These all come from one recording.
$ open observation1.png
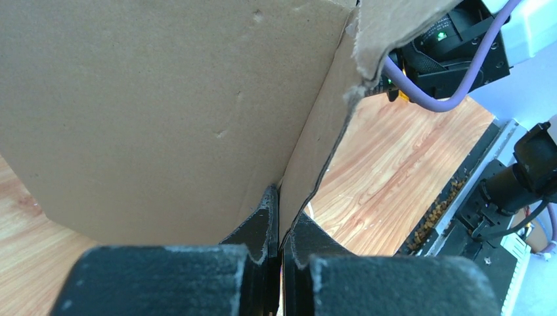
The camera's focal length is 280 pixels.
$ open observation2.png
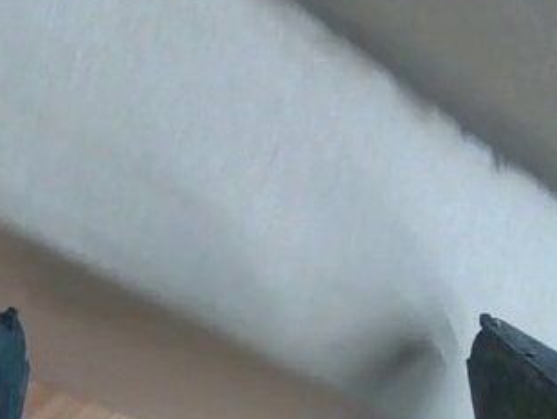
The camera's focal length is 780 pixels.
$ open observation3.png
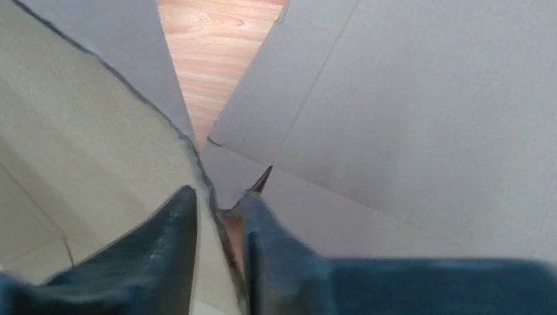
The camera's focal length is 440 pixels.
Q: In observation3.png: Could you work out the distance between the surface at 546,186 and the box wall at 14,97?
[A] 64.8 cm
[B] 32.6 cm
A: [B]
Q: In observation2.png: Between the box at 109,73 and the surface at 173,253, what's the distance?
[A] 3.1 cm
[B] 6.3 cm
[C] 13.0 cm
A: [A]
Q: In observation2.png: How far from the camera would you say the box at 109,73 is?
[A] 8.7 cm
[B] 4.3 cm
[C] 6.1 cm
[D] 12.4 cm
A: [D]
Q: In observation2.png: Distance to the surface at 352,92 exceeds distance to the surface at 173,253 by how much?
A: 2.1 cm
